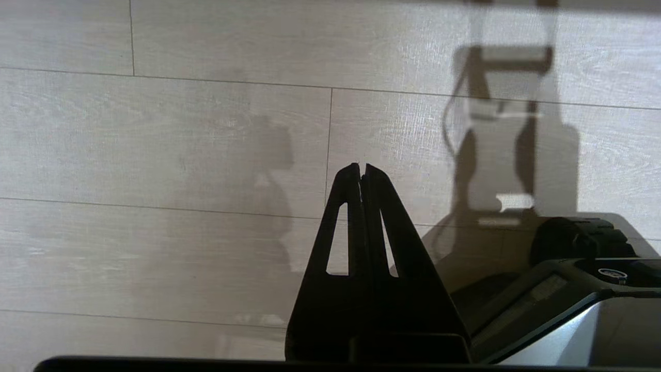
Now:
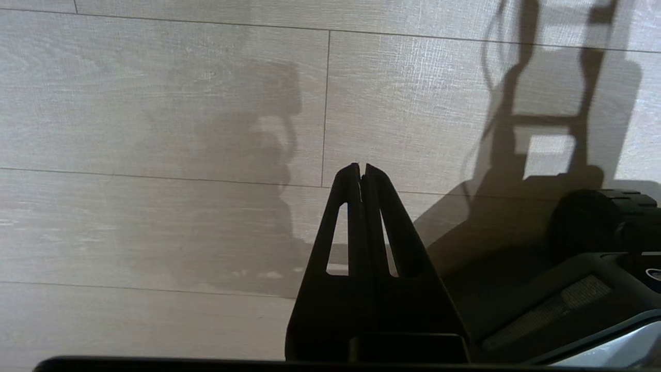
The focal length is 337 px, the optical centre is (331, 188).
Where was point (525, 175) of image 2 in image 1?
[503, 208]
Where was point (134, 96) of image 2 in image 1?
[169, 139]
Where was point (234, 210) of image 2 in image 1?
[246, 239]
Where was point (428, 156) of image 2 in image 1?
[416, 191]
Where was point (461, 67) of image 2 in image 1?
[438, 117]
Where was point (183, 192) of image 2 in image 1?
[201, 223]
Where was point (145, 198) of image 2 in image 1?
[167, 228]
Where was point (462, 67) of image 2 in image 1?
[439, 116]
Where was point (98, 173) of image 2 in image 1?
[129, 206]
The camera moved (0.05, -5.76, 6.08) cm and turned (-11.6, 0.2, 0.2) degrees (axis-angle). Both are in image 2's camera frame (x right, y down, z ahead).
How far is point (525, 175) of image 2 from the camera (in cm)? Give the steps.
Same point in image 1: (503, 208)
Lens distortion: small
Without the rotation = (503, 208) rotated by (11.6, -0.2, -0.2) degrees = (503, 139)
Disparity in y = 139 - 175 = -36 px
Pixels from centre = 139 - 188 = -49 px
Depth = (focal length * move down - pixels from centre * move ahead) / disparity = (337 * (-5.76) - (-49) * 6.08) / (-36) = (-1941.12 - (-297.92)) / (-36) = -1643.2 / (-36) = 45.6 cm
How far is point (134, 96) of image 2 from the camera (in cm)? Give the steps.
Same point in image 1: (169, 139)
Lens distortion: small
Without the rotation = (169, 139) rotated by (11.6, -0.2, -0.2) degrees = (159, 67)
Disparity in y = 67 - 96 = -29 px
Pixels from centre = 67 - 188 = -121 px
Depth = (focal length * move down - pixels from centre * move ahead) / disparity = (337 * (-5.76) - (-121) * 6.08) / (-29) = (-1941.12 - (-735.68)) / (-29) = -1205.44 / (-29) = 41.6 cm
